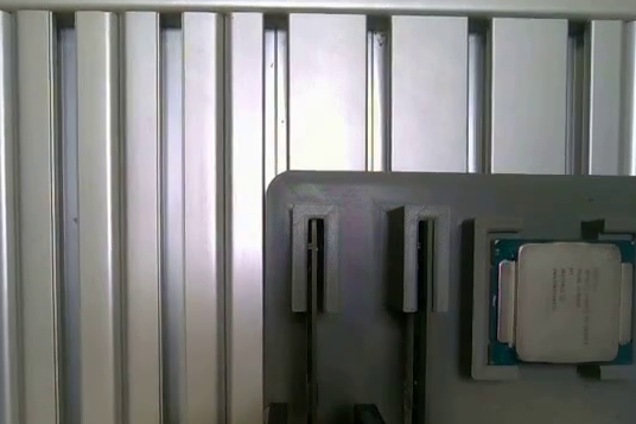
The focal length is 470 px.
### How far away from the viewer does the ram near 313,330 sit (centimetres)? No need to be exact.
16 cm

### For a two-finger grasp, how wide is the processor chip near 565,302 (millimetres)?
50 mm

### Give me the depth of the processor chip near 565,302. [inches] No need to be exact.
6 in

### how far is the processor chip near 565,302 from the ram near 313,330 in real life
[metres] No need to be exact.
0.09 m

